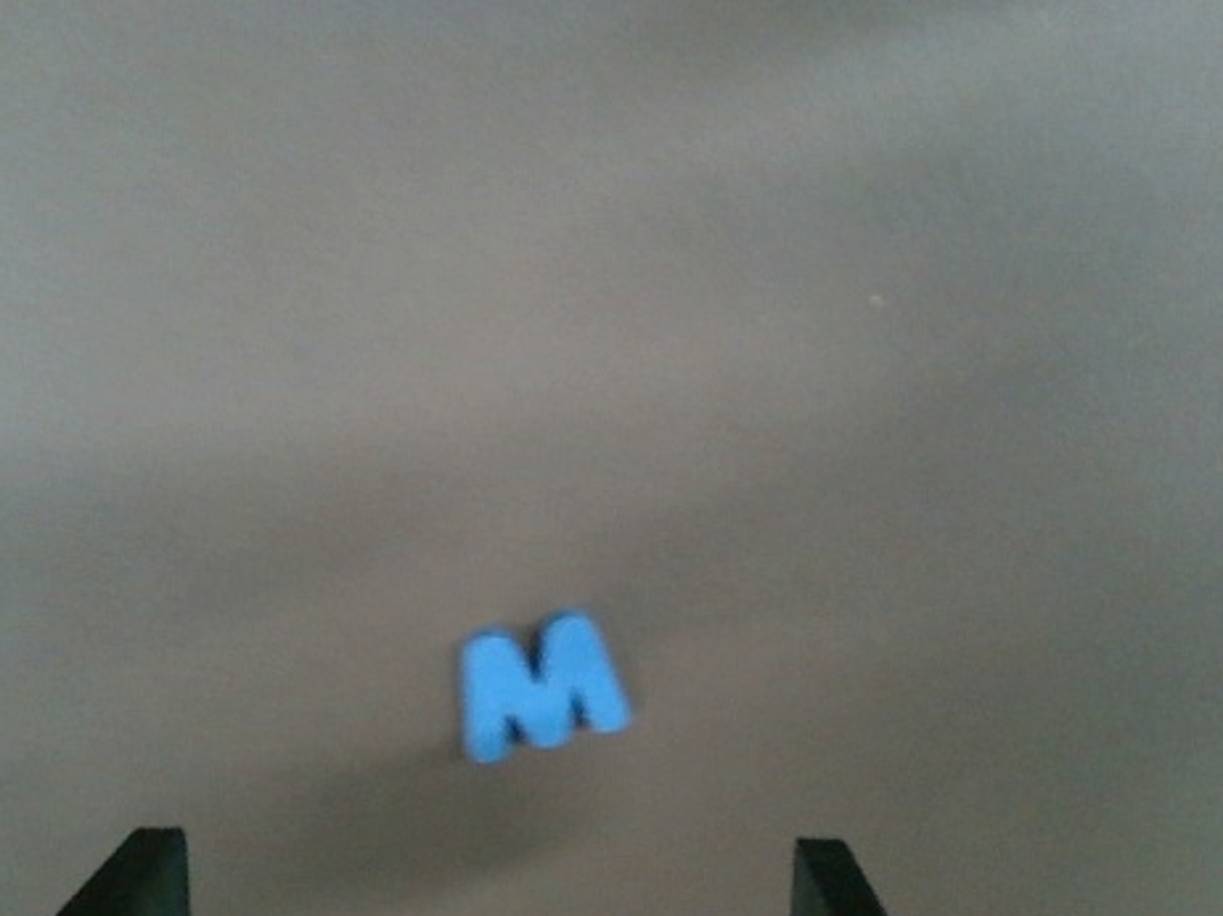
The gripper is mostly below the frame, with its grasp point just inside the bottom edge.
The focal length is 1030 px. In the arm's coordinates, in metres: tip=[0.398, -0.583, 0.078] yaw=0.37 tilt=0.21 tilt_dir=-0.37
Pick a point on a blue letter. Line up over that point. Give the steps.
Blue letter: at (514, 700)
Spot straight below the gripper: (461, 701)
Offset right in the picture ≈ 0.012 m
Offset up in the picture ≈ 0.000 m
Picture right, in the arm's axes = (cos(yaw), sin(yaw)) = (cos(0.37), sin(0.37)) = (0.932, 0.362)
Picture up, in the arm's axes = (-sin(yaw), cos(yaw)) = (-0.362, 0.932)
Move = offset right * picture right + offset up * picture up = 0.012 * (0.932, 0.362) + 0.000 * (-0.362, 0.932) = (0.011, 0.004) m
New position = tip + move = (0.398, -0.583) + (0.011, 0.004) = (0.409, -0.579) m
Distance to move = sqrt(0.011^2 + 0.004^2) = 0.012 m
Lined up before the move (within 0.02 m)? 0.012 < 0.02, so yes
